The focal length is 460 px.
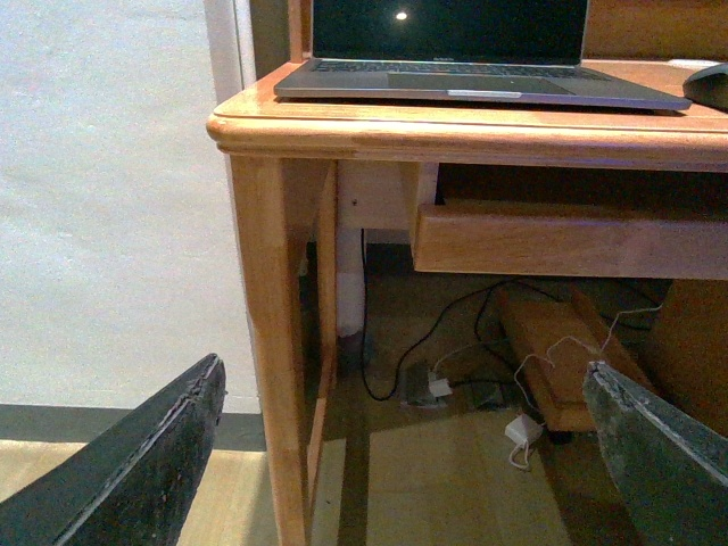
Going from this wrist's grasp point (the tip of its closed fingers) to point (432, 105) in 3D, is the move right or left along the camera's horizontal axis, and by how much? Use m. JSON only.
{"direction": "right", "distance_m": 0.041}

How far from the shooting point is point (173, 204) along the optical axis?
634 millimetres

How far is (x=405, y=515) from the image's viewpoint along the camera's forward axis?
0.83 m

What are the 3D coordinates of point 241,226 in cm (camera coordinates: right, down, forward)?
(-9.3, -4.0, 34.8)

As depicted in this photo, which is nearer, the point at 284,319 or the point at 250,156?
the point at 250,156

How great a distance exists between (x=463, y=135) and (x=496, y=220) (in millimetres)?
68

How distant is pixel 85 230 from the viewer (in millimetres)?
654

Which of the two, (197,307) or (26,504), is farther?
(197,307)

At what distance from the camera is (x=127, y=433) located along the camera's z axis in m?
0.07

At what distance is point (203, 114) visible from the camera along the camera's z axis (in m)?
0.58

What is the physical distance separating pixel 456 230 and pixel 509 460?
77.2 centimetres

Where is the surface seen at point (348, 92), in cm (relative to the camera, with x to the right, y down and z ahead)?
(-1.1, -13.5, 32.8)

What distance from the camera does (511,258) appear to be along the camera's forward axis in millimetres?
336

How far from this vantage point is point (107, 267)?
68.7 centimetres

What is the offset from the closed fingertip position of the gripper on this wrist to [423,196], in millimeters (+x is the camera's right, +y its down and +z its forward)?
(35, -82, 227)

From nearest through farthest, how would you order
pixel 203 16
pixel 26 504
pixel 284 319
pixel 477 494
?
pixel 26 504
pixel 284 319
pixel 203 16
pixel 477 494

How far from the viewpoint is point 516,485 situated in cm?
89.0

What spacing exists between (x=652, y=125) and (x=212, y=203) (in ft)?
1.72

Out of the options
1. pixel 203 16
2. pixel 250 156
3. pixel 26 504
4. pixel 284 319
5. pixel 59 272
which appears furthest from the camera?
pixel 59 272

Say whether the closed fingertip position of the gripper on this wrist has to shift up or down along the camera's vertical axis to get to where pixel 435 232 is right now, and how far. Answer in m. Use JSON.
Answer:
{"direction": "up", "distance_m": 0.055}

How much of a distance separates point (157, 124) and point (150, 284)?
9.85 inches

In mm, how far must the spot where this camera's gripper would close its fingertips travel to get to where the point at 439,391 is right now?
1020

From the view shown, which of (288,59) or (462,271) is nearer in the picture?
(462,271)

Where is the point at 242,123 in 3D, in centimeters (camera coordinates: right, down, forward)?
(-7.8, -10.2, 29.4)

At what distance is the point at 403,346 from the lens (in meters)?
1.23

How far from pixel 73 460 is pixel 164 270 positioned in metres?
0.67

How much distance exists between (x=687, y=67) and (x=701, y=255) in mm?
401
